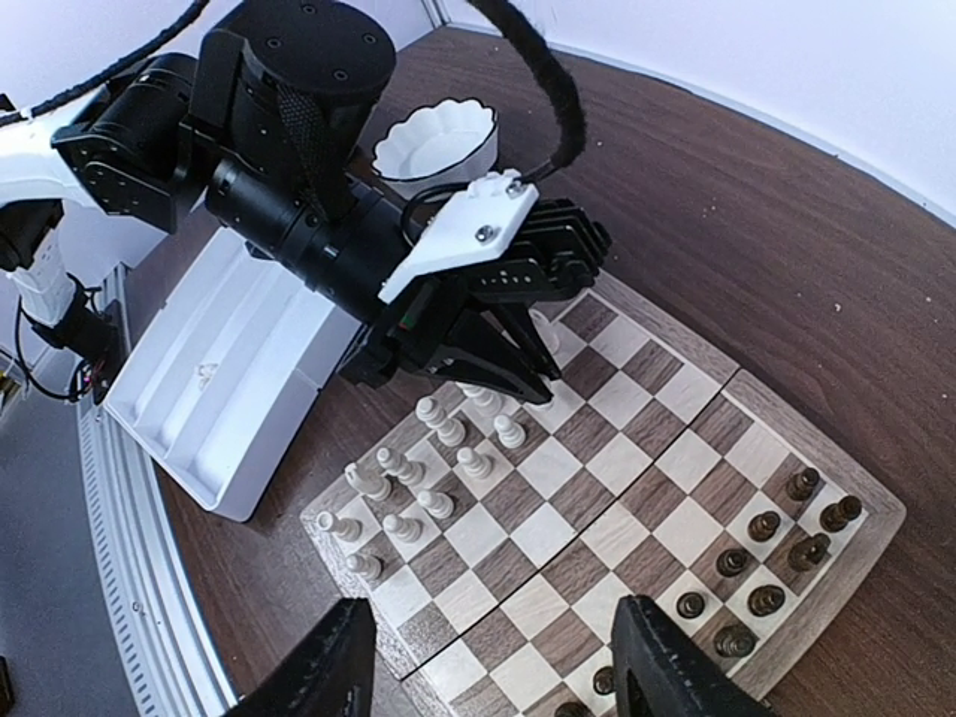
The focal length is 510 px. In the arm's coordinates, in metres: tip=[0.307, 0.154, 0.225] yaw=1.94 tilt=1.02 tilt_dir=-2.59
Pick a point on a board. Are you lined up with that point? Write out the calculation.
Board: pixel (662, 447)
Where the gripper would land, going straight down: (592, 635)
Gap right in the picture ≈ 0.050 m
Gap up in the picture ≈ 0.104 m
Picture right, in the arm's axes = (cos(yaw), sin(yaw)) = (cos(1.94), sin(1.94)) = (-0.361, 0.933)
Picture up, in the arm's axes = (-sin(yaw), cos(yaw)) = (-0.933, -0.361)
Move = gap right × picture right + gap up × picture up = 0.050 × (-0.361, 0.933) + 0.104 × (-0.933, -0.361) = (-0.115, 0.009) m
Goal = tip + move = (0.307, 0.154) + (-0.115, 0.009) = (0.192, 0.163) m
Length of the move = √((-0.115)² + 0.009²) = 0.115 m
Lined up (within 0.02 m)? 0.115 ≥ 0.02, so no
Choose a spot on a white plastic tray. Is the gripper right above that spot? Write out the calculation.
White plastic tray: pixel (214, 392)
Where the gripper would land, going straight down: (592, 635)
Gap right in the picture ≈ -0.331 m
Gap up in the picture ≈ 0.206 m
Picture right, in the arm's axes = (cos(yaw), sin(yaw)) = (cos(1.94), sin(1.94)) = (-0.361, 0.933)
Picture up, in the arm's axes = (-sin(yaw), cos(yaw)) = (-0.933, -0.361)
Move = gap right × picture right + gap up × picture up = -0.331 × (-0.361, 0.933) + 0.206 × (-0.933, -0.361) = (-0.073, -0.383) m
Goal = tip + move = (0.307, 0.154) + (-0.073, -0.383) = (0.234, -0.229) m
Length of the move = √((-0.073)² + (-0.383)²) = 0.390 m
Lined up (within 0.02 m)? 0.390 ≥ 0.02, so no
